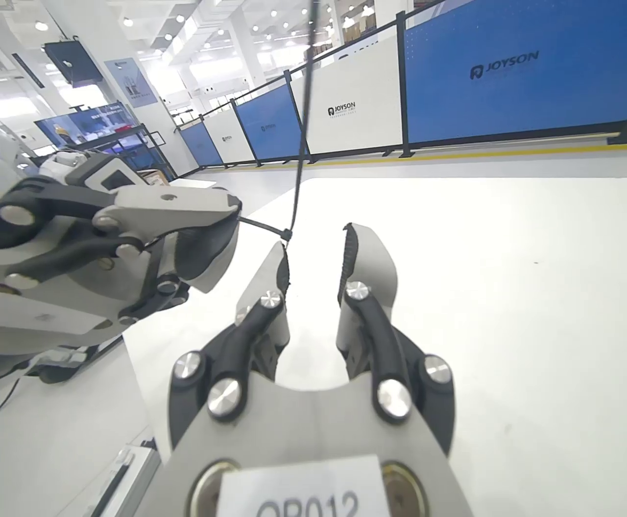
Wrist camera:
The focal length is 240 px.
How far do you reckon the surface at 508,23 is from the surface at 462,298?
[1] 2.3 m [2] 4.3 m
1
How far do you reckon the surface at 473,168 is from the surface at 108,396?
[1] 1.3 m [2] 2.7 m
2
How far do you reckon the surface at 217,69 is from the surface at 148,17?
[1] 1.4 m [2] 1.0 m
1
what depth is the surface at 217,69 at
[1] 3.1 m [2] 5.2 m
2
